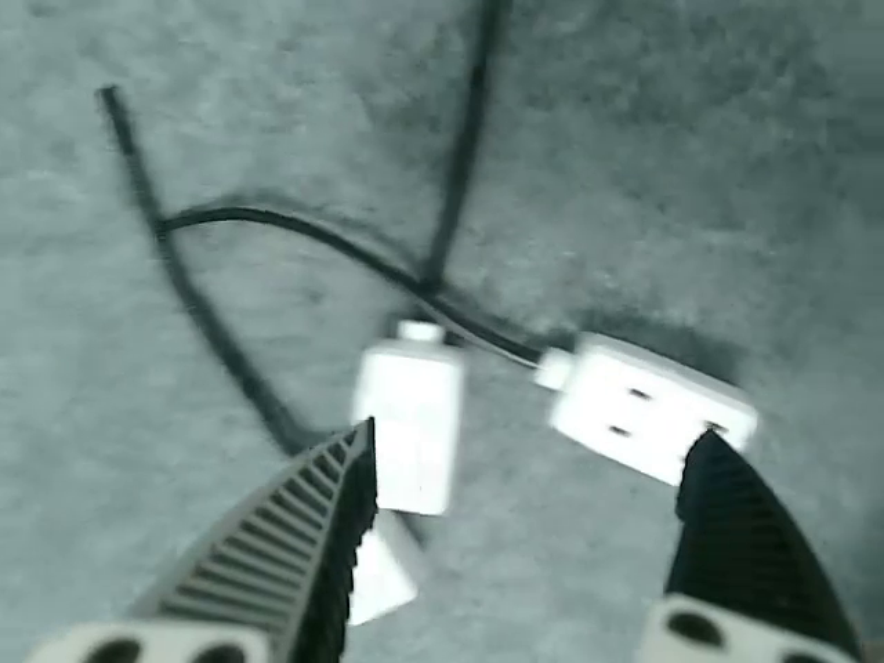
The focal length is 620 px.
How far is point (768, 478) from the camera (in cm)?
19.1
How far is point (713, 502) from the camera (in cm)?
9.9
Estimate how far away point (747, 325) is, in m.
0.18
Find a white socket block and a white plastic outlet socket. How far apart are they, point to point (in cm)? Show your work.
White socket block: pixel (391, 567), depth ≈ 19.5 cm
White plastic outlet socket: pixel (630, 404), depth ≈ 17.0 cm
Gap across the image ≈ 8.6 cm
Depth gap = 19.5 - 17.0 = 2.5 cm
Total distance = sqrt(gap across the image^2 + depth gap^2) = sqrt(8.6^2 + 2.5^2) = 9.0 cm
